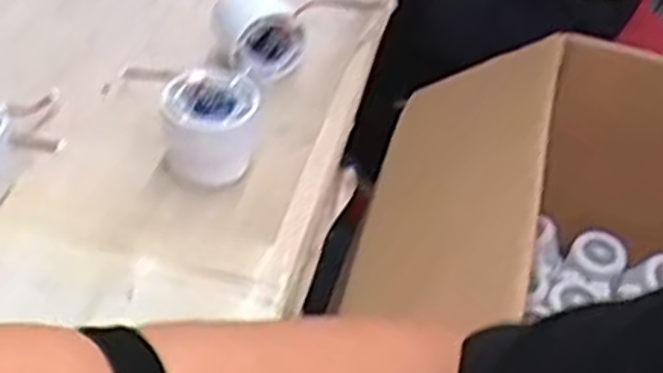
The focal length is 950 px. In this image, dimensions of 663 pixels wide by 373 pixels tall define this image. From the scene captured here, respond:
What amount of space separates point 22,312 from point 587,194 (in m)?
0.81

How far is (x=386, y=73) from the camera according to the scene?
1375 mm

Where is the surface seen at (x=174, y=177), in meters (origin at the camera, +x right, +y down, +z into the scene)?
(-0.091, -0.005, 0.551)

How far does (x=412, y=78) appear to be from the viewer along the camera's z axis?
136.1cm

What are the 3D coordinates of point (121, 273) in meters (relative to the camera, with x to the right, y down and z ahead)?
(-0.110, 0.045, 0.494)

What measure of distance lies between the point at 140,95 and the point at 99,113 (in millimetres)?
28

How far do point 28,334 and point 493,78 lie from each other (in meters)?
0.71

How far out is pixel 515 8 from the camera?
3.834 feet

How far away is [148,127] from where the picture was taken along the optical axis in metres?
0.57

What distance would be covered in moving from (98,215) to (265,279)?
103 millimetres

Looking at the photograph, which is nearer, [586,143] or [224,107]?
[224,107]

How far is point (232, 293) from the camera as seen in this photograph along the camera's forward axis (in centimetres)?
49.4

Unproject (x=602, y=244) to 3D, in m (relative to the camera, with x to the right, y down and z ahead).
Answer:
(0.298, 0.064, 1.060)

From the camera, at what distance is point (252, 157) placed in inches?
21.87

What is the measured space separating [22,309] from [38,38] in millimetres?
240

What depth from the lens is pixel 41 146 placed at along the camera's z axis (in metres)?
0.55

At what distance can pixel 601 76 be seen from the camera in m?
0.99

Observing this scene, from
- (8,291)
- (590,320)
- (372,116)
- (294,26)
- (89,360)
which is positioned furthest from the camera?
(372,116)

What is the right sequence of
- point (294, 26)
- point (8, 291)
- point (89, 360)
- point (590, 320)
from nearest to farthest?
point (89, 360) < point (590, 320) < point (8, 291) < point (294, 26)

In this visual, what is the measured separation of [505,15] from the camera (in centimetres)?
118.7

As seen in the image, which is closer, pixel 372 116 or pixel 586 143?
pixel 586 143

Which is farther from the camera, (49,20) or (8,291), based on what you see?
(49,20)

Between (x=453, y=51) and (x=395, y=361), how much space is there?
3.128 feet
